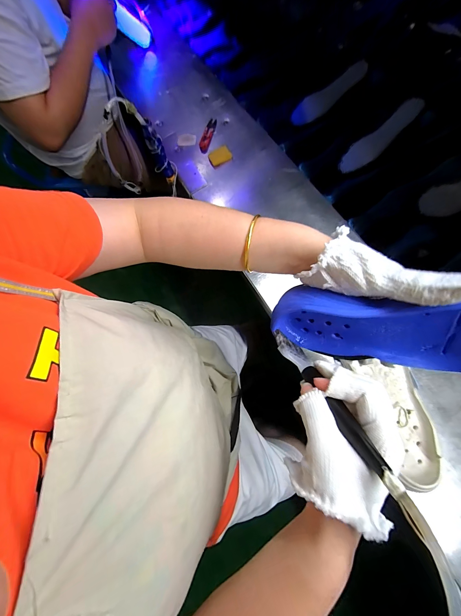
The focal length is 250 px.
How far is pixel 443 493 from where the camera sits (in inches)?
15.10

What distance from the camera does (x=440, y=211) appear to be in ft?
1.722

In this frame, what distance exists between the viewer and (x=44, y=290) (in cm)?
19.2

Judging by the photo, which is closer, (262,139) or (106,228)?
(106,228)

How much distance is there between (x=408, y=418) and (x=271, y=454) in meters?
0.280

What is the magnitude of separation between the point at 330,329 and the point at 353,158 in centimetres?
54.7

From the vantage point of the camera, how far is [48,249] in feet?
0.637

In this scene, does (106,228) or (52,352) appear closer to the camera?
(52,352)

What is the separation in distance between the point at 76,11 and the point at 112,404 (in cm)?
83.4

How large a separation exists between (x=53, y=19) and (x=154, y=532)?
91.9 cm

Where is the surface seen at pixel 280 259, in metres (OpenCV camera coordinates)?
(0.051, -0.050, 0.258)

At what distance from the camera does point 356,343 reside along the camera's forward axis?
272 mm

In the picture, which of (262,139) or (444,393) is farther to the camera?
(262,139)

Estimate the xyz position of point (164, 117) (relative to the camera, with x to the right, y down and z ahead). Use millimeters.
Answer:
(-181, -519, 691)

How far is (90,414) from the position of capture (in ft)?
0.537

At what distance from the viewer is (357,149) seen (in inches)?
24.02

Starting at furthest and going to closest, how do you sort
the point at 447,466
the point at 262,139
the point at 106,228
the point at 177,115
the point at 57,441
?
the point at 177,115
the point at 262,139
the point at 447,466
the point at 106,228
the point at 57,441

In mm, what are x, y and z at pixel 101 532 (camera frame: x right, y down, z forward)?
(-77, 135, 152)

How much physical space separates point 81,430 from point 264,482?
0.455 meters

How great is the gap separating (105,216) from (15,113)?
56.8 centimetres

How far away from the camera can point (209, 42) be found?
808 millimetres

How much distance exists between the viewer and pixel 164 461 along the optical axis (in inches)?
7.84

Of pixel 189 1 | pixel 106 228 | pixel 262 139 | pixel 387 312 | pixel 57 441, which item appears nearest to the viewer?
pixel 57 441
